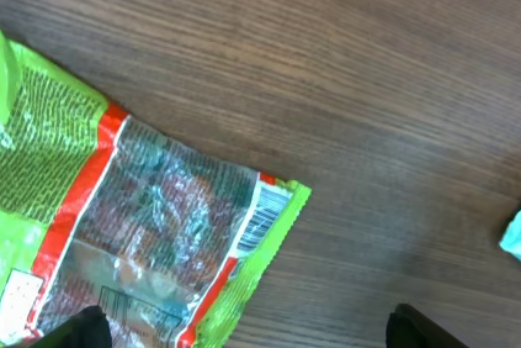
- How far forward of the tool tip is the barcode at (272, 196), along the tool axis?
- Roughly 97 millimeters
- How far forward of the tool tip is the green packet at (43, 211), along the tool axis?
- Roughly 67 millimeters
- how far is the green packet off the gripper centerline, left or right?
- 82 millimeters left
